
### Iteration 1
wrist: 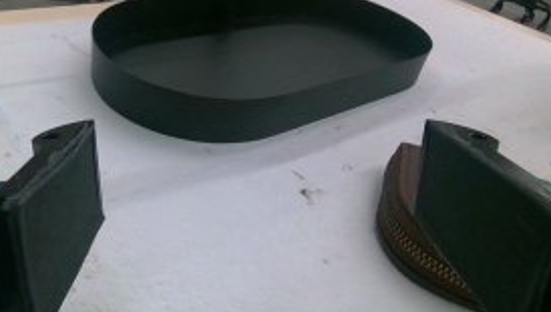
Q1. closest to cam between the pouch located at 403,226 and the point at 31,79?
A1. pouch located at 403,226


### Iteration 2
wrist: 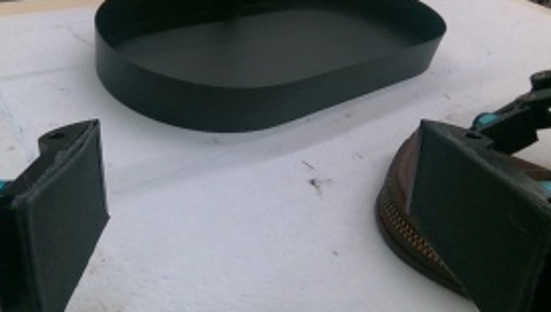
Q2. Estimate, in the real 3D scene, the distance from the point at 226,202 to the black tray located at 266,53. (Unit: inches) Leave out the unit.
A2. 6.5


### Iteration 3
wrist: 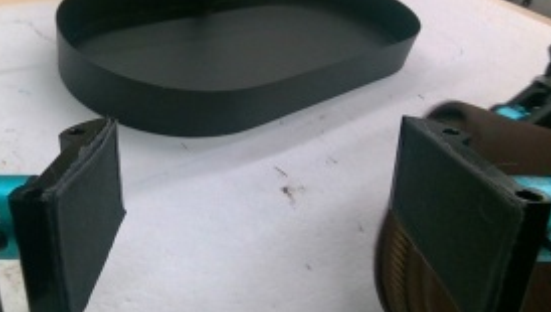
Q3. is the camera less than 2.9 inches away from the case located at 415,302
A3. no

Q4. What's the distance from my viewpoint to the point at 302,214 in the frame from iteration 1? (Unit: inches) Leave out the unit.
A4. 8.9

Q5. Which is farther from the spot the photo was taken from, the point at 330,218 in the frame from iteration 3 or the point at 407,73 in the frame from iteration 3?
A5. point at 407,73 in the frame from iteration 3

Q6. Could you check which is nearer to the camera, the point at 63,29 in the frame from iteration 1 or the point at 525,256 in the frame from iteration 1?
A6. point at 525,256 in the frame from iteration 1

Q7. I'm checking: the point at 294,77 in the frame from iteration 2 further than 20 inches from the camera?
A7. no

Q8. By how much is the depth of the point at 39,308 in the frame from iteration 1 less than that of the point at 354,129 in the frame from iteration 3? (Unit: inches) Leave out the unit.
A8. 8.3

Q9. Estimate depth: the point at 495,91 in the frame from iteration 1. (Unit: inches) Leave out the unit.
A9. 16.2

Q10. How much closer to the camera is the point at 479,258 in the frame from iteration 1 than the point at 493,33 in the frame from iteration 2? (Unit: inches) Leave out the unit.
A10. 15.4

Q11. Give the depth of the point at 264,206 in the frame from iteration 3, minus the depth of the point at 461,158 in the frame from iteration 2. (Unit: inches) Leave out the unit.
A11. 4.7

